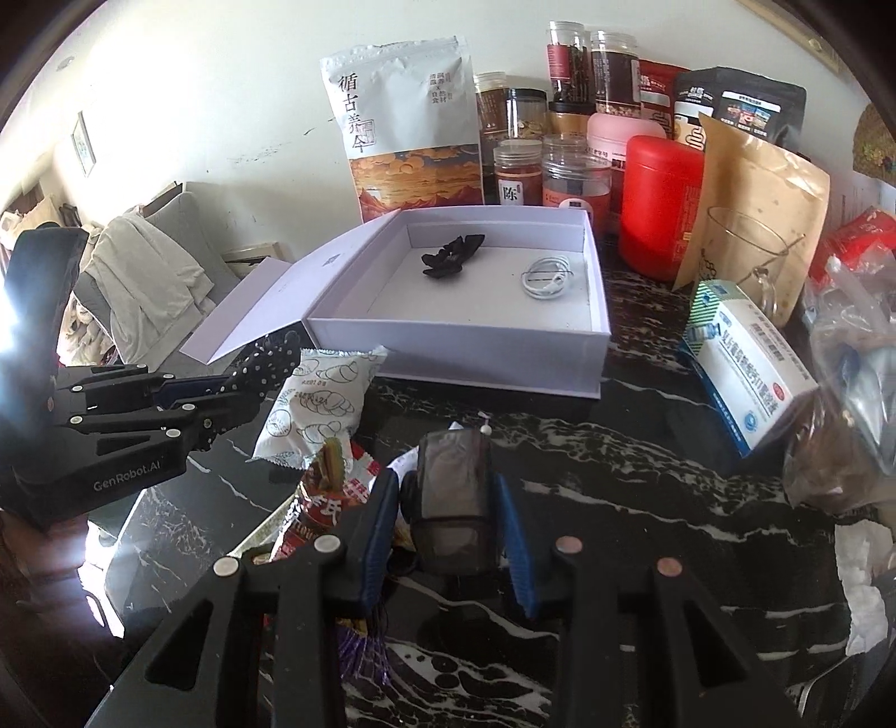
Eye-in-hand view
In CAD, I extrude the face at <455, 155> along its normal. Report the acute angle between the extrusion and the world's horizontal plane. 2°.
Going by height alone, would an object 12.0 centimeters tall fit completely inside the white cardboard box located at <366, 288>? No.
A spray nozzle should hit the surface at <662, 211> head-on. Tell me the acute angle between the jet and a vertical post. 89°.
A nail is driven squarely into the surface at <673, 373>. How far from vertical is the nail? 0°.
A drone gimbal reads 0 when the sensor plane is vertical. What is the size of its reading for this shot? 45°.
